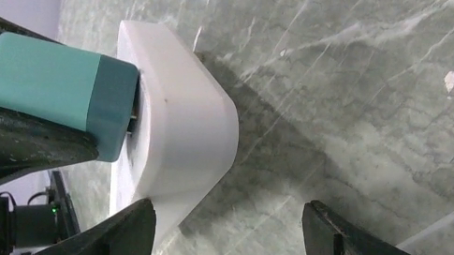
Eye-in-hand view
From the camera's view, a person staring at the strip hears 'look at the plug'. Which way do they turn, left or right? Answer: left
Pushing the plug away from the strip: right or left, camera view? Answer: left
